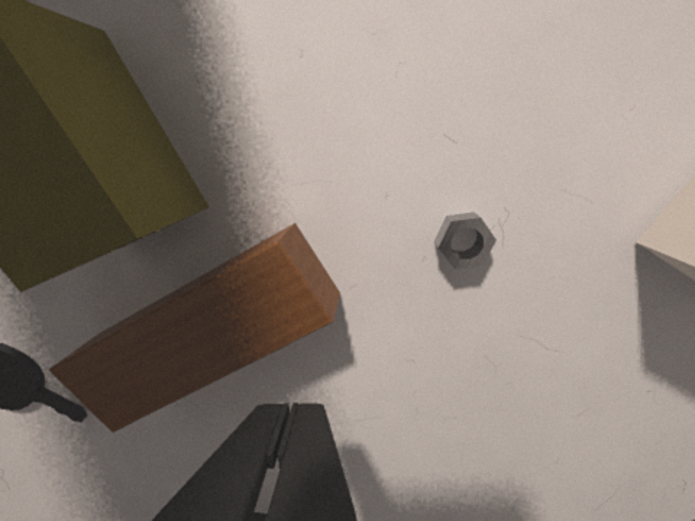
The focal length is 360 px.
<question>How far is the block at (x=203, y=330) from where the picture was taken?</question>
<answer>11.2 cm</answer>
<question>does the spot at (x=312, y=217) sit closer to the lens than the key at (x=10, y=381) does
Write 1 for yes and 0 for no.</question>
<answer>1</answer>
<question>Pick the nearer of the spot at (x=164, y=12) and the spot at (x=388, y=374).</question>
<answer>the spot at (x=164, y=12)</answer>
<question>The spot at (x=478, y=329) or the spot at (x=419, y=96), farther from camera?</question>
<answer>the spot at (x=478, y=329)</answer>
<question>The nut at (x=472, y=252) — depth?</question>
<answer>11.5 cm</answer>
